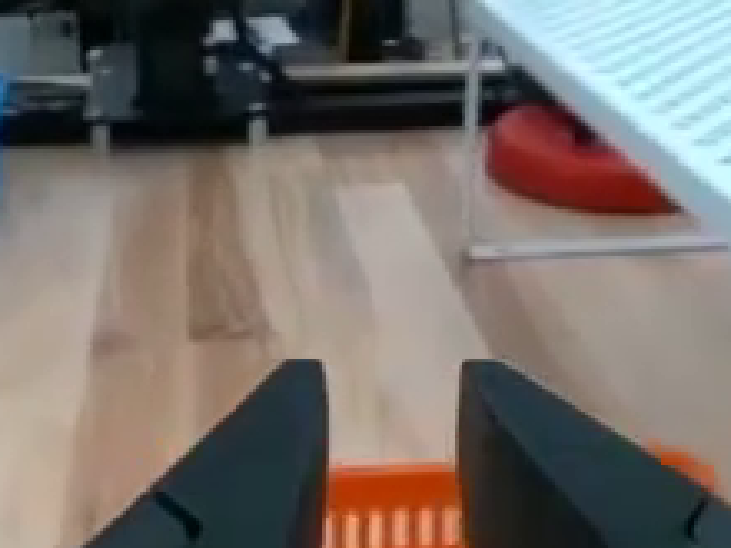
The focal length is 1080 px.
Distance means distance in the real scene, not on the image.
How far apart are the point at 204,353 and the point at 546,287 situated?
6.95 inches

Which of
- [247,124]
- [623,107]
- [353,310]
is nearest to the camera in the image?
[623,107]

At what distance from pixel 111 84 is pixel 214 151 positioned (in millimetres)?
107

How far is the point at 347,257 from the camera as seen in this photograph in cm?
56.8

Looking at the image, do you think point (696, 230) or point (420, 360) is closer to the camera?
point (420, 360)

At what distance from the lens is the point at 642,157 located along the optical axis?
1.091 feet

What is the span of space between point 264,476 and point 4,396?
391mm

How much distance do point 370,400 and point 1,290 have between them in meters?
0.206

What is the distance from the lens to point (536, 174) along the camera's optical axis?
646 millimetres

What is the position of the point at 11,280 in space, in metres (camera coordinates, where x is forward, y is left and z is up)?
(0.537, 0.179, -0.003)

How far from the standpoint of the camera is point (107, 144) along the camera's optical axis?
723 millimetres

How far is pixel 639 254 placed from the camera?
1.899 ft

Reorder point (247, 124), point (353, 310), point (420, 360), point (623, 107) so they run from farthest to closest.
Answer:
point (247, 124) → point (353, 310) → point (420, 360) → point (623, 107)

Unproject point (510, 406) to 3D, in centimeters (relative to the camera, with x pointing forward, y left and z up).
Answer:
(9.3, -1.2, -1.1)

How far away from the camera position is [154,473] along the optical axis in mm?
397

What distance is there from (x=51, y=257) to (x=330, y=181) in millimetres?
185

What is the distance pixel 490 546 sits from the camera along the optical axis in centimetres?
9.4

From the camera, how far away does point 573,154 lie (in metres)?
0.649

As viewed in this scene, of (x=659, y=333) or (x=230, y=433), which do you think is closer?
(x=230, y=433)

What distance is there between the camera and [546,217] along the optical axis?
0.624 metres

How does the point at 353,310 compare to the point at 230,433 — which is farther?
the point at 353,310

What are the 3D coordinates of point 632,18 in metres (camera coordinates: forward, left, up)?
(0.462, -0.113, 0.109)

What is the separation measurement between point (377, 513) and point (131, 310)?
24.3cm
